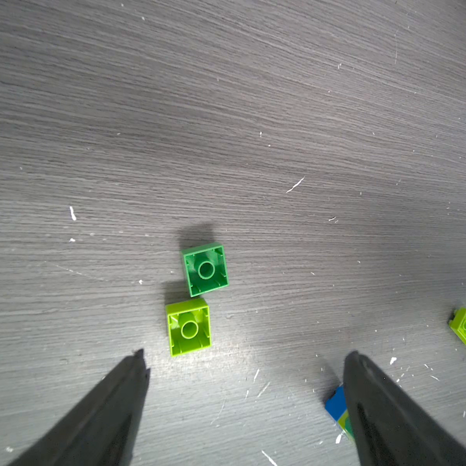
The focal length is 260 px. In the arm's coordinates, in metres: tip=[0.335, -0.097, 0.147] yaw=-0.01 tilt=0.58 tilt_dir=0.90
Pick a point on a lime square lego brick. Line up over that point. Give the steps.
Lime square lego brick: pixel (188, 316)
Where the gripper would land: (180, 285)
Error right in the picture ≈ 0.003 m
Error up in the picture ≈ -0.019 m
Picture right, in the arm's axes = (cos(yaw), sin(yaw)) = (cos(-0.01), sin(-0.01)) = (1.000, -0.010)
Picture up, in the arm's axes = (-sin(yaw), cos(yaw)) = (0.010, 1.000)
Move = error right * picture right + error up * picture up = 0.003 * (1.000, -0.010) + (-0.019) * (0.010, 1.000) = (0.003, -0.019) m
Target = tip + move = (0.335, -0.097) + (0.003, -0.019) = (0.338, -0.116) m
Distance to move = sqrt(0.003^2 + (-0.019)^2) = 0.019 m
Lined up to begin with (within 0.02 m)? 0.019 < 0.02, so yes
